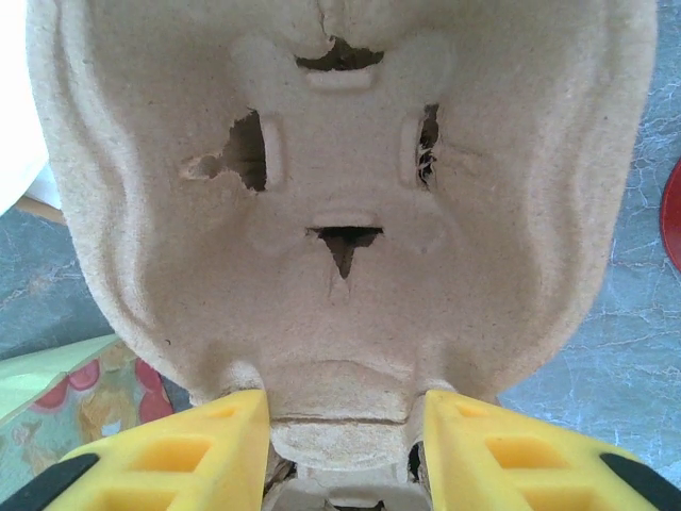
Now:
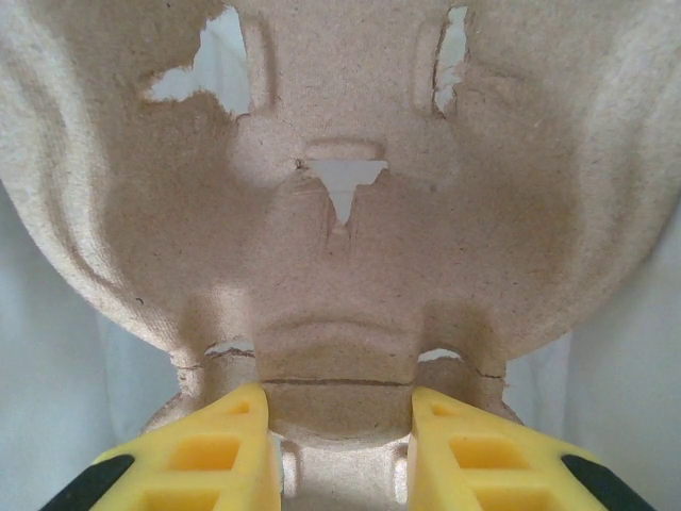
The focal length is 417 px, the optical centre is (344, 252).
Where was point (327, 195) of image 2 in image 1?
moved
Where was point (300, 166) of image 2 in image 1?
moved
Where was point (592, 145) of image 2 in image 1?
moved
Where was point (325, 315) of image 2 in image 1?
moved
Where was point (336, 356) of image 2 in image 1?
moved
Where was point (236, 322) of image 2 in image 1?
moved
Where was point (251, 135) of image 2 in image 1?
moved
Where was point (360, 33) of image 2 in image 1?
moved
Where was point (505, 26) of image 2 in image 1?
moved
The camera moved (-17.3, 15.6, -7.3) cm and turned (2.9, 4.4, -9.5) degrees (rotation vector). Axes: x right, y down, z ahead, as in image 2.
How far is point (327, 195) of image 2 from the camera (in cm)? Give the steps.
Match in image 1: it moved, so can't triangulate
Estimated depth ≈ 9.8 cm
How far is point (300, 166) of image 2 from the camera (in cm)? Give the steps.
Match in image 1: it moved, so can't triangulate
Estimated depth ≈ 9.7 cm
